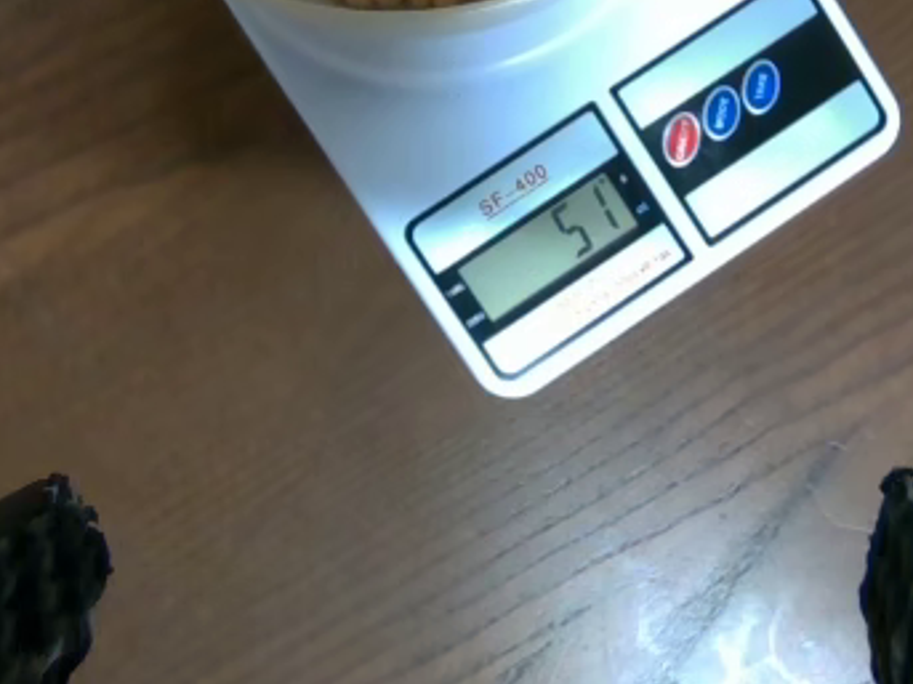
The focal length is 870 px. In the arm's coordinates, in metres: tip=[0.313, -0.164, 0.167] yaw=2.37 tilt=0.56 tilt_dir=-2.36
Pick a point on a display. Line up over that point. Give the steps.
Display: at (576, 227)
Going straight down, the gripper lands at: (481, 406)
Gap right in the picture ~ 0.027 m
Gap up in the picture ~ 0.054 m
Picture right, in the arm's axes = (cos(yaw), sin(yaw)) = (cos(2.37), sin(2.37)) = (-0.717, 0.697)
Picture up, in the arm's axes = (-sin(yaw), cos(yaw)) = (-0.697, -0.717)
Move = gap right * picture right + gap up * picture up = 0.027 * (-0.717, 0.697) + 0.054 * (-0.697, -0.717) = (-0.057, -0.020) m
Target = tip + move = (0.313, -0.164) + (-0.057, -0.020) = (0.256, -0.184) m
Distance to move = sqrt((-0.057)**2 + (-0.020)**2) = 0.060 m
Lined up before moving (within 0.02 m)? 0.060 >= 0.02, so no
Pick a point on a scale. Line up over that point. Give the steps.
Scale: at (570, 174)
Going straight down, the gripper lands at: (481, 406)
Gap right in the picture ~ 0.026 m
Gap up in the picture ~ 0.070 m
Picture right, in the arm's axes = (cos(yaw), sin(yaw)) = (cos(2.37), sin(2.37)) = (-0.717, 0.697)
Picture up, in the arm's axes = (-sin(yaw), cos(yaw)) = (-0.697, -0.717)
Move = gap right * picture right + gap up * picture up = 0.026 * (-0.717, 0.697) + 0.070 * (-0.697, -0.717) = (-0.067, -0.032) m
Target = tip + move = (0.313, -0.164) + (-0.067, -0.032) = (0.246, -0.196) m
Distance to move = sqrt((-0.067)**2 + (-0.032)**2) = 0.074 m
Lined up before moving (within 0.02 m)? 0.074 >= 0.02, so no
